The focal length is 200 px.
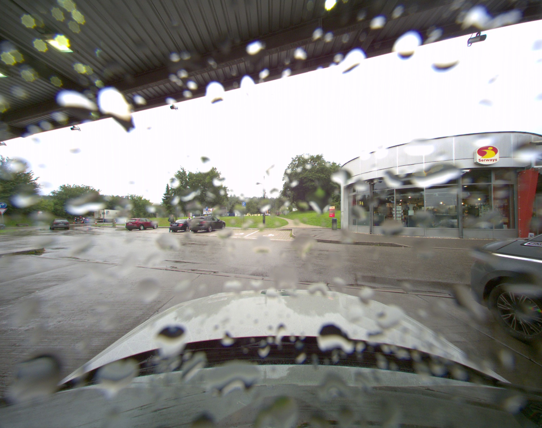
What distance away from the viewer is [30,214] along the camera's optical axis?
44.6 metres

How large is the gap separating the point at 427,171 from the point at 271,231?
39.2ft

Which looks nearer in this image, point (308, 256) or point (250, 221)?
point (308, 256)

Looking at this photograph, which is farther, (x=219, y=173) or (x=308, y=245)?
(x=219, y=173)

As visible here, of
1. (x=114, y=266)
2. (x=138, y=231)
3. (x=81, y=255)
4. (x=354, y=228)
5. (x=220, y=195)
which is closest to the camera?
(x=114, y=266)

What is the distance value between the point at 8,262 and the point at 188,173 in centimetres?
5403

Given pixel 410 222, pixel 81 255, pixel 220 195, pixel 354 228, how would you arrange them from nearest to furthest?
pixel 81 255 → pixel 410 222 → pixel 354 228 → pixel 220 195

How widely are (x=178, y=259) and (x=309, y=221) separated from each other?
21354mm

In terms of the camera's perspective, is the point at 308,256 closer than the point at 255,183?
Yes

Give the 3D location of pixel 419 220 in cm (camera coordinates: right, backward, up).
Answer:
(870, -1217, -46)

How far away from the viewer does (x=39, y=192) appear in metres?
44.2

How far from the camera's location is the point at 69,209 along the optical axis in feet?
176

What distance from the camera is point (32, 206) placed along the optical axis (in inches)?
1659

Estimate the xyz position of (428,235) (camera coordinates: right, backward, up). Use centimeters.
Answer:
(874, -1152, -125)

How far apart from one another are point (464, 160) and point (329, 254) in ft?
30.7

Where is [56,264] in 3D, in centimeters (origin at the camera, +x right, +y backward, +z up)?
(-695, -647, -164)

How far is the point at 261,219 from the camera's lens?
2845 cm

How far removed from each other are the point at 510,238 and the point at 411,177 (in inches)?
441

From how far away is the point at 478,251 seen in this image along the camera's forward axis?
295 centimetres

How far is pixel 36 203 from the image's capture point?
44.7 metres

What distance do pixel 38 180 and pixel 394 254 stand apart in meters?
64.1

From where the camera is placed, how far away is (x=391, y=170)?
490 inches

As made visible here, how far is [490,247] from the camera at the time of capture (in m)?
2.76
